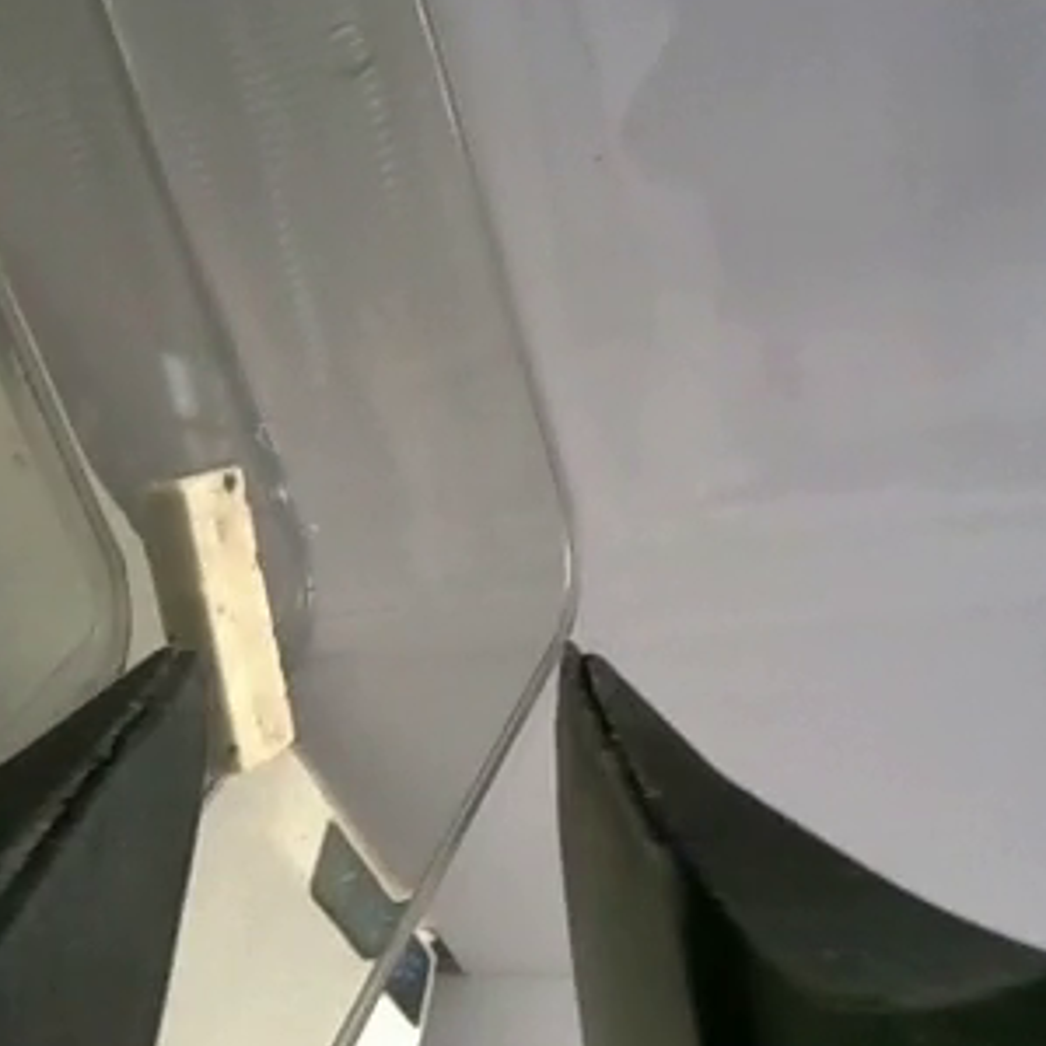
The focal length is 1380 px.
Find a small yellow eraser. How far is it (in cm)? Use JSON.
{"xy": [204, 554], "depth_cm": 25.1}
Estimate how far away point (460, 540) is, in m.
0.301
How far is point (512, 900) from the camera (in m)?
0.599
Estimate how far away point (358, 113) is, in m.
0.265
